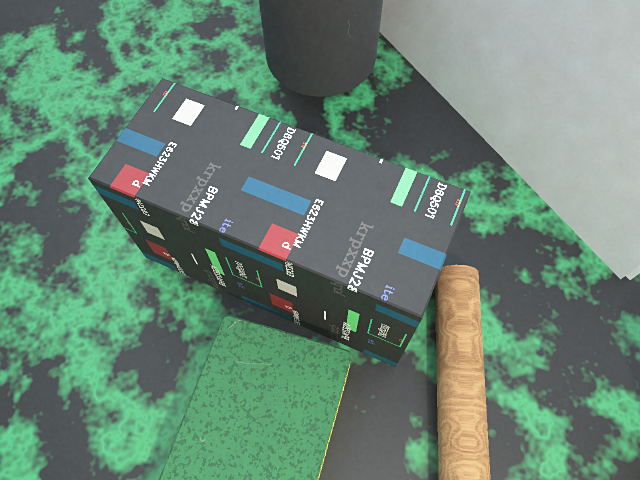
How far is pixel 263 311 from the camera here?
12.51 inches

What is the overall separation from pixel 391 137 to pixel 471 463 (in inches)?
8.27

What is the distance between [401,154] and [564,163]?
101 mm

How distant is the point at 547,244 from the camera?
33.6 cm

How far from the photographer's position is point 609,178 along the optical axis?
29.2 cm

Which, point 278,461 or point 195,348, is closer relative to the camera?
point 278,461

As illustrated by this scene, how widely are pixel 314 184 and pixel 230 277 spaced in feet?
0.252

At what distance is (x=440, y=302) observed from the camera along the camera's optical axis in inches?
11.79

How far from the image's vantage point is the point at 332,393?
0.859 feet

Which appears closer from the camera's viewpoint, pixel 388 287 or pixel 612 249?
pixel 388 287

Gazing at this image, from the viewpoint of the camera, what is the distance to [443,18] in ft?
1.118

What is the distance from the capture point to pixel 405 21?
1.238 ft

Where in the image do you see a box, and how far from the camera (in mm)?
(282, 217), 240 mm

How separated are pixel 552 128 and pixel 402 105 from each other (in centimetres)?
10.9

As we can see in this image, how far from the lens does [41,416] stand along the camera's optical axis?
0.293 m

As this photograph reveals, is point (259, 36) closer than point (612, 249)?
No

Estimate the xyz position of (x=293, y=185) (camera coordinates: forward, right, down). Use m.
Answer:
(0.247, -0.012, -0.025)

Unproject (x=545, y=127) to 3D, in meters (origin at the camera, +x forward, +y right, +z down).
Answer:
(0.313, 0.130, -0.065)
